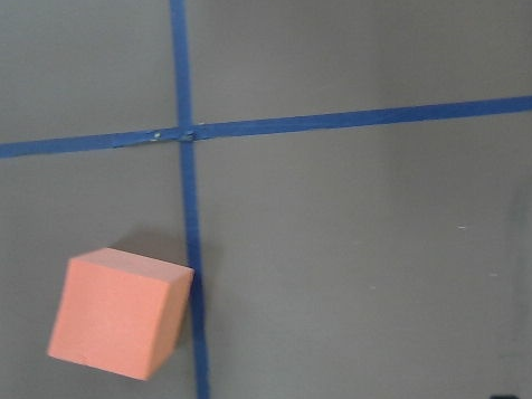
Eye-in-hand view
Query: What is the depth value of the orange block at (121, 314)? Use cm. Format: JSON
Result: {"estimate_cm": 29.9}
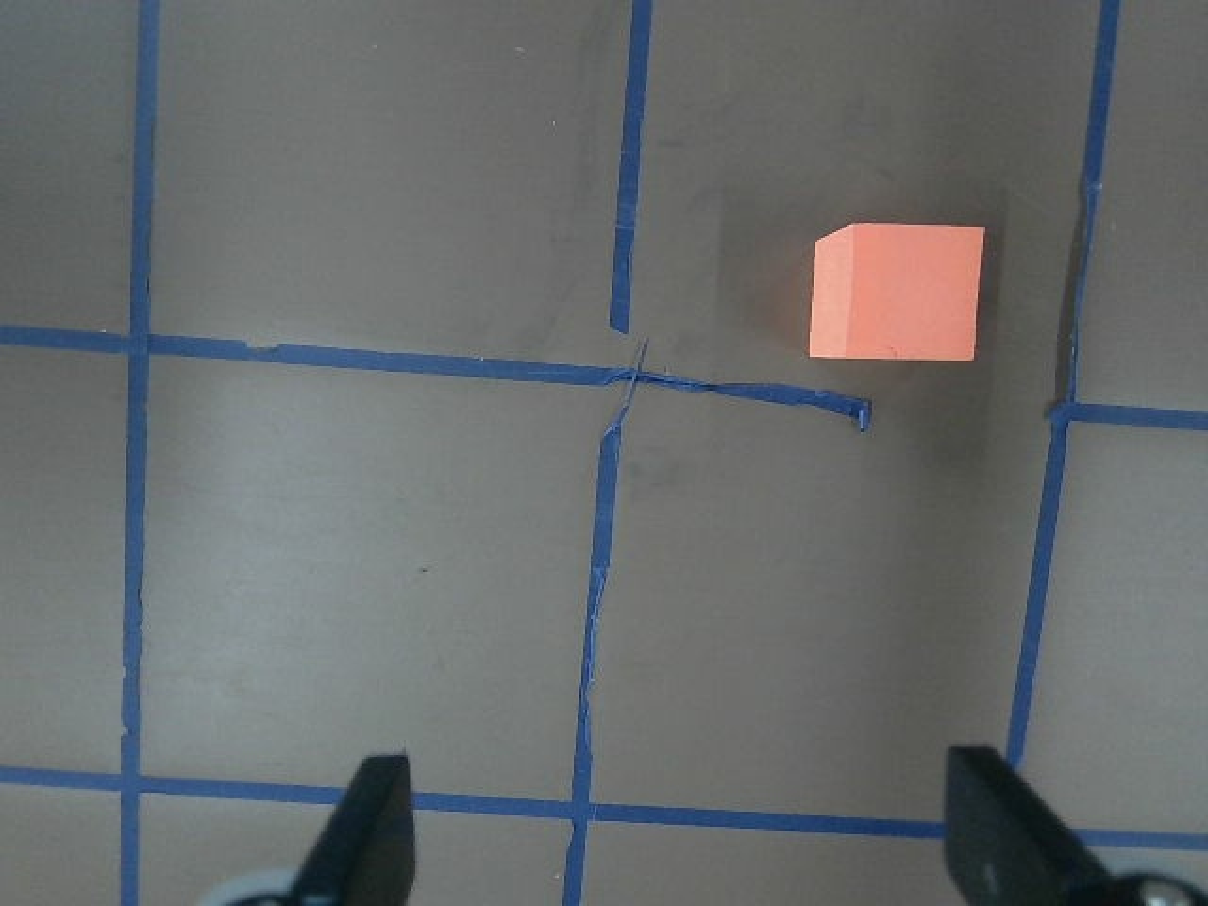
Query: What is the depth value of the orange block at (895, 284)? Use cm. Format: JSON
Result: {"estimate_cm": 39.4}
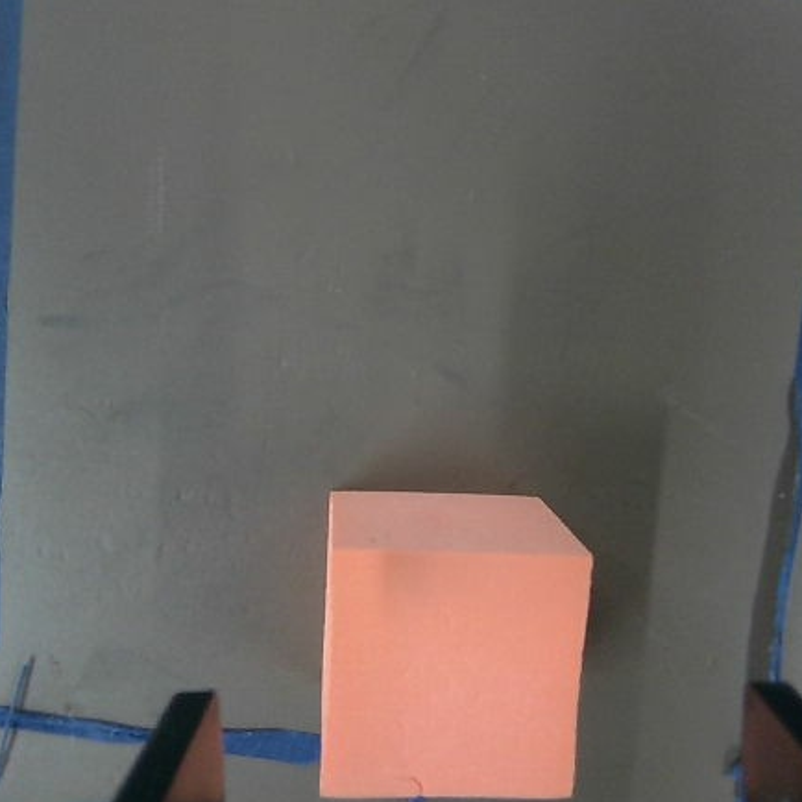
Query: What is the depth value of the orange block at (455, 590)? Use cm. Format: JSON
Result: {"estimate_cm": 19.5}
